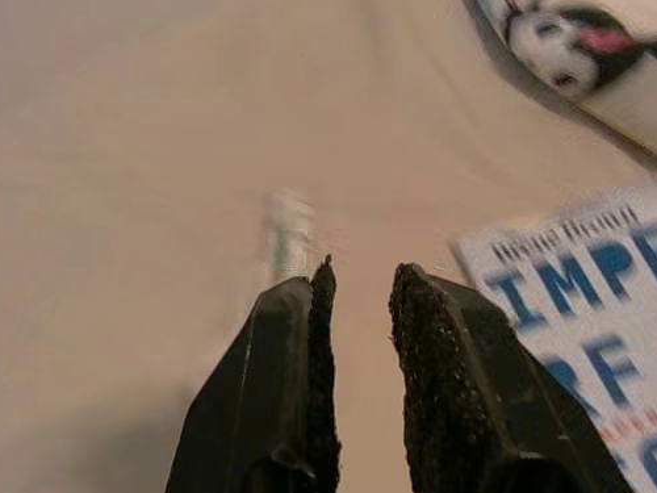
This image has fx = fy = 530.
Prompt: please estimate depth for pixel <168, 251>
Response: About 34.5 cm

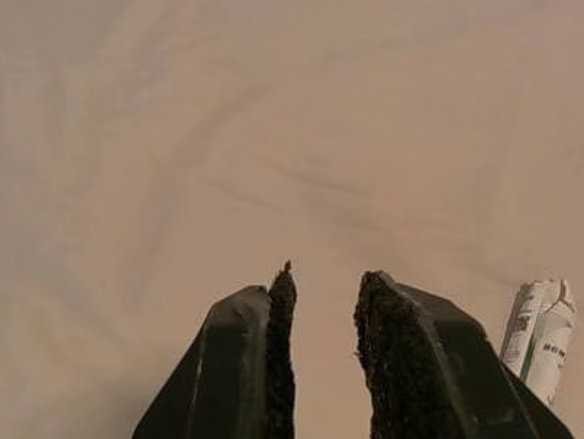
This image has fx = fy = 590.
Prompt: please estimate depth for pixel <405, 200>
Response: About 35.4 cm

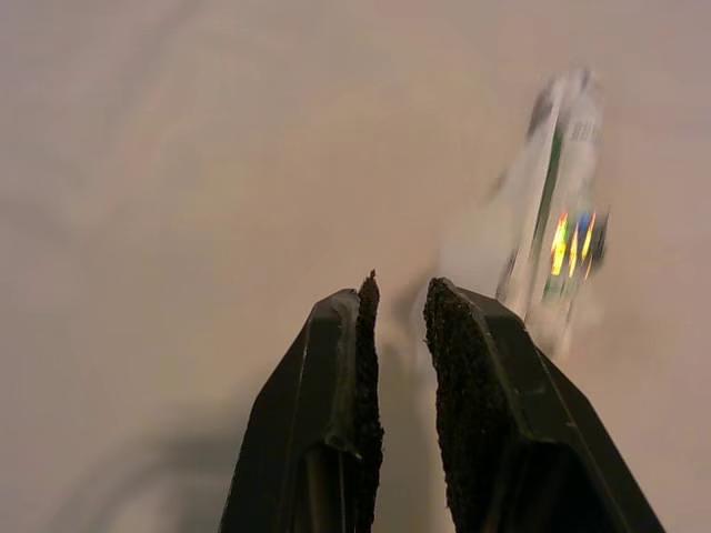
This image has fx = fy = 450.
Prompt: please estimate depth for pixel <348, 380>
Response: About 6.6 cm

